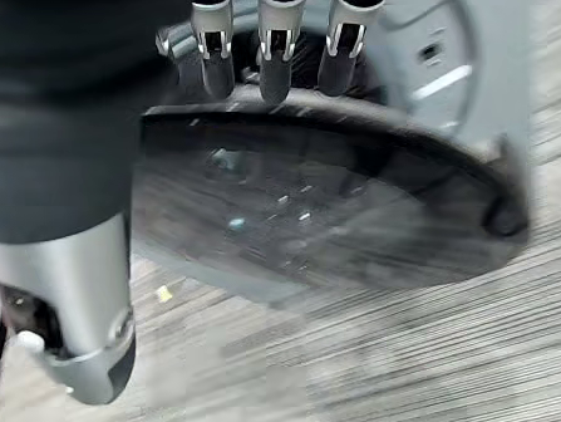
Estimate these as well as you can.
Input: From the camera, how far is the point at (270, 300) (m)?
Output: 0.859 metres
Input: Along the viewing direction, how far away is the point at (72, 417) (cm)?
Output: 107.0 centimetres
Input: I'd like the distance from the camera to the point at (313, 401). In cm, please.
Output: 76.2 centimetres
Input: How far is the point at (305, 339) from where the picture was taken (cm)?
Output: 82.4 centimetres
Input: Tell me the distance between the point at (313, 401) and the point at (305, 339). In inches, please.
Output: 4.5 inches
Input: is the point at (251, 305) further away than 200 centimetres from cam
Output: no
